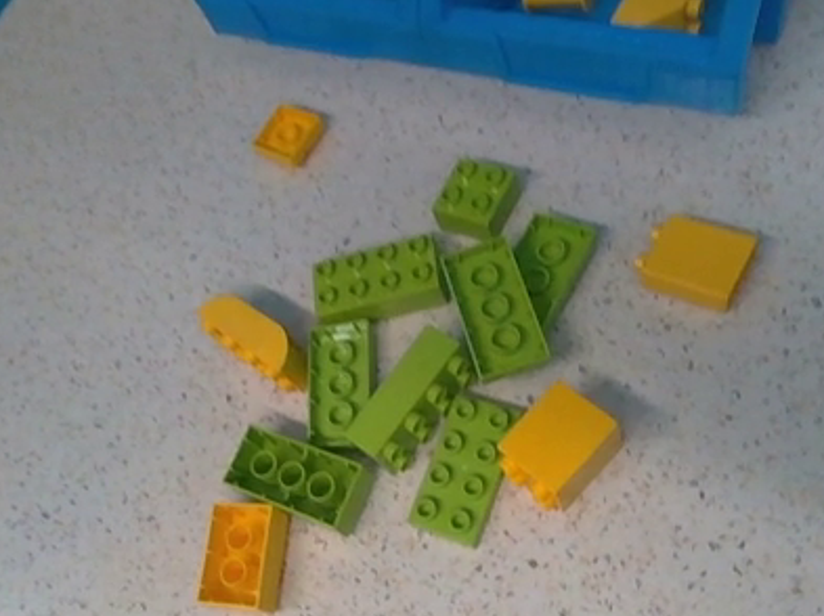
Input: Based on the photo, is the green brick at (x=321, y=487) narrow enough to grip with fingers that open to 3 inches?
A) No B) Yes
Output: B
Input: What 3D move in camera directions (left/right, up/down, forward/back) takes the green brick at (x=321, y=487) to the position of the lime green lego at (x=340, y=346)?
A) right 0 inches, down 3 inches, forward 1 inch B) right 0 inches, up 3 inches, forward 1 inch
Output: B
